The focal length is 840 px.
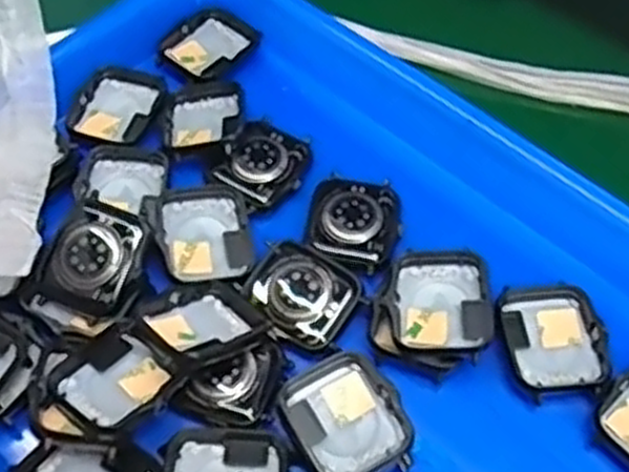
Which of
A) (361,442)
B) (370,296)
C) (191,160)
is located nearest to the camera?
(361,442)

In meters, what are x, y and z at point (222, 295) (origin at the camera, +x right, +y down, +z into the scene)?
(-0.036, 0.023, 0.331)

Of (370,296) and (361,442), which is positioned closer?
(361,442)

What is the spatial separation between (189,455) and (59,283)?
0.084m

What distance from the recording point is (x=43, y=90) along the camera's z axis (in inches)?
13.19

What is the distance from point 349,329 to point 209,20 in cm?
18.0

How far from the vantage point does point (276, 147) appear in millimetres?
367

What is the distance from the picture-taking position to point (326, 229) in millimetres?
348

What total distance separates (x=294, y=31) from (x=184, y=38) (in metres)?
0.054

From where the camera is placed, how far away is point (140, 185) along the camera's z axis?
1.196 ft

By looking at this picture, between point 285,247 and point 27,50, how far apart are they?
13.2 centimetres

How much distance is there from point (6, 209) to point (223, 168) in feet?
0.324

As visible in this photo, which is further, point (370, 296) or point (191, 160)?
point (191, 160)

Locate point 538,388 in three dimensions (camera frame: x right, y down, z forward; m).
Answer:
(0.082, 0.056, 0.313)

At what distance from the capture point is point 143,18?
0.398 m

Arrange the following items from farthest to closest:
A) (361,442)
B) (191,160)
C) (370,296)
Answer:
(191,160) > (370,296) > (361,442)

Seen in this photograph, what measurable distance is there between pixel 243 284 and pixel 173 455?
7.1cm

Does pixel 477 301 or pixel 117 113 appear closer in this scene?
pixel 477 301

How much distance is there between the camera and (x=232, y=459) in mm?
303

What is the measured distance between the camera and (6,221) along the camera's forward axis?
0.974 feet

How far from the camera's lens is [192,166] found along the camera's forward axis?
1.195ft

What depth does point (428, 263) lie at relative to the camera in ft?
1.098

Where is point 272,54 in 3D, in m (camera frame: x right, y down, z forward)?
(-0.021, -0.089, 0.409)
